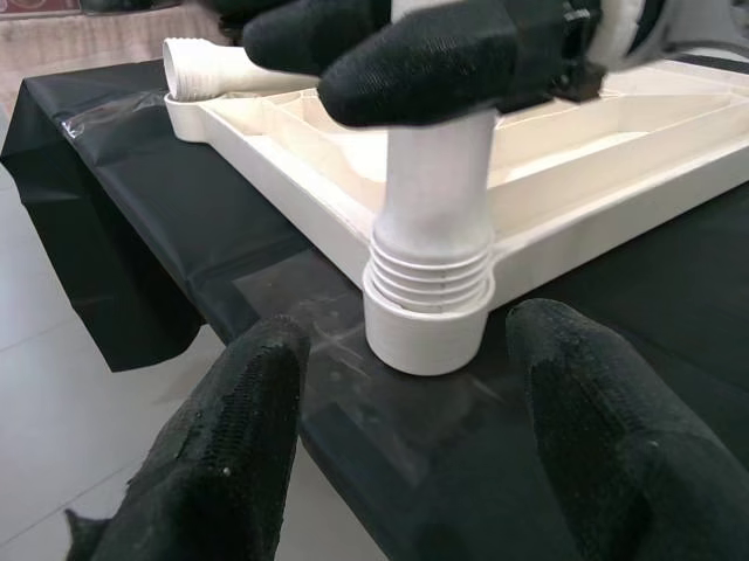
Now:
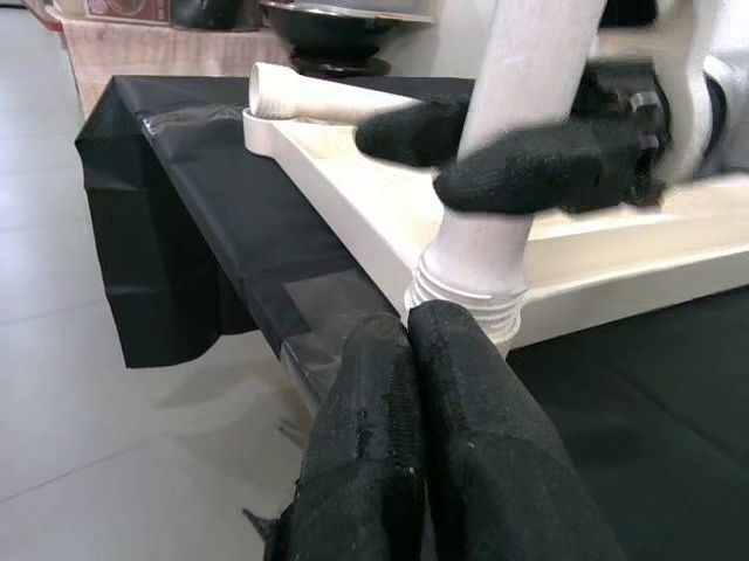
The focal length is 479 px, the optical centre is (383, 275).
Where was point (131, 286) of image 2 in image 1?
[95, 297]
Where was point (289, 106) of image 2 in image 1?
[212, 83]
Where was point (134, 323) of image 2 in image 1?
[110, 336]
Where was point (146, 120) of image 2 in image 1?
[66, 123]
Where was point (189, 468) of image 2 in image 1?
hidden
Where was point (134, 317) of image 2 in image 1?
[108, 330]
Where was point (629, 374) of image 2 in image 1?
[613, 314]
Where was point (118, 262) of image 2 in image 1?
[79, 277]
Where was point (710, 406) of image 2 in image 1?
[702, 332]
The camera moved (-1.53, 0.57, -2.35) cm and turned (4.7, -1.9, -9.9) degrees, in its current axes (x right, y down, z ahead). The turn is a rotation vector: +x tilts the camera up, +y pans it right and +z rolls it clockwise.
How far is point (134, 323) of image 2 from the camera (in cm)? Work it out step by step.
Same point in image 1: (110, 336)
Lens distortion: small
With the camera's turn undone = (110, 336) rotated by (-4.7, 1.9, 9.9) degrees = (118, 328)
Shift in x = 118 − 134 = -16 px
Pixels from centre = 118 − 383 = -265 px
Depth = (focal length × move right − pixels from centre × move ahead) / shift = (479 × (-1.53) − (-265) × (-2.35)) / (-16) = (-732.87 − 622.75) / (-16) = -1355.62 / (-16) = 84.7 cm
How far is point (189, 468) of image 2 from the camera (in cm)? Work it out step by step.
Same point in image 1: hidden, so can't triangulate
Depth by eye ≈ 87.0 cm
